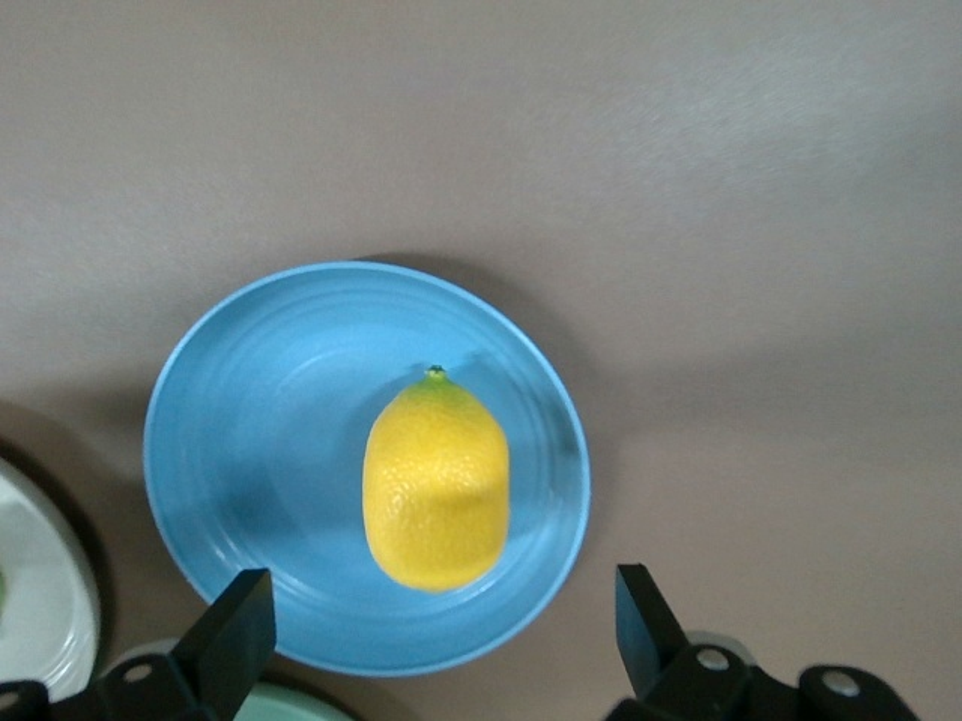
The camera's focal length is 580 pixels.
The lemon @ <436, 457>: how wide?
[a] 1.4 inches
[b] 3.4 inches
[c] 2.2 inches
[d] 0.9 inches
[c] 2.2 inches

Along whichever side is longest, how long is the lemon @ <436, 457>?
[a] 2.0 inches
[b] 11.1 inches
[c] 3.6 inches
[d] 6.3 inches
[c] 3.6 inches

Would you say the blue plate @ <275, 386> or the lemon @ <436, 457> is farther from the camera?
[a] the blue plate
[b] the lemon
[a] the blue plate

